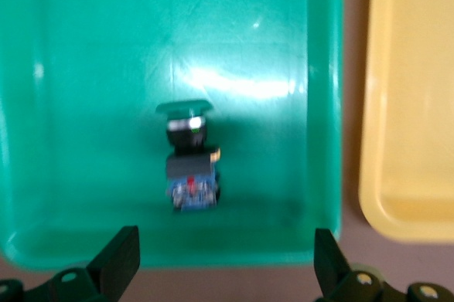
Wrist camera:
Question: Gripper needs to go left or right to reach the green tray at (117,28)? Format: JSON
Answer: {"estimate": "left"}

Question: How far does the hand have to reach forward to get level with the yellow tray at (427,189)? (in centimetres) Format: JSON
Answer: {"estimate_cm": 8.2}

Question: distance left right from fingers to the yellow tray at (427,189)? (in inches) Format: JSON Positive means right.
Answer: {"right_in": 6.3}

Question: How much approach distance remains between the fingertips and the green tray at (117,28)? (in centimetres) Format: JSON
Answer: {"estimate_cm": 8.1}

